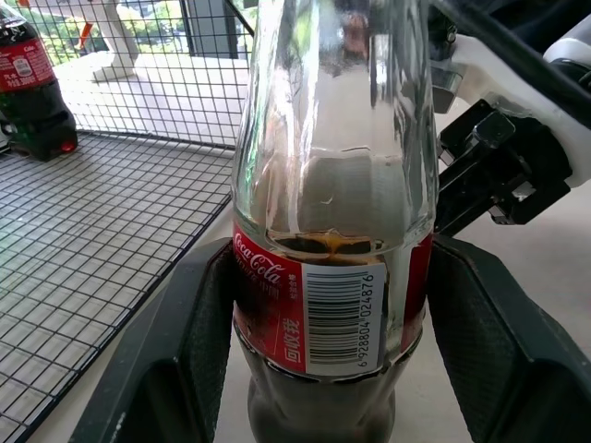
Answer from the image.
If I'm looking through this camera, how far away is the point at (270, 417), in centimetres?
The distance from the camera to the point at (270, 417) is 11 centimetres.

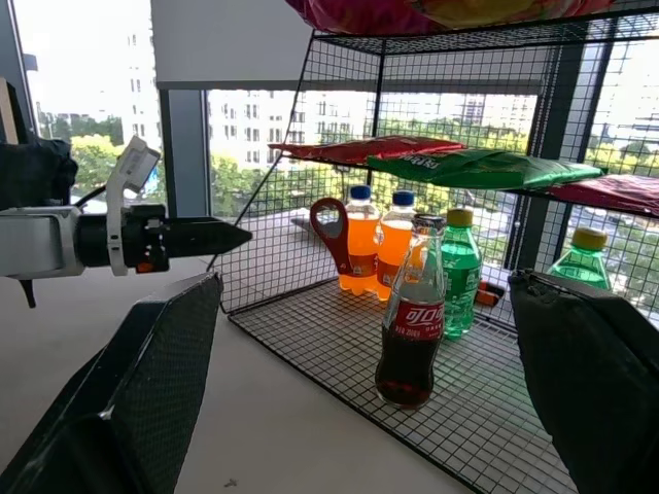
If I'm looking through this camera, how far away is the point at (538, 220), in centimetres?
The distance from the camera to the point at (538, 220) is 82 centimetres.

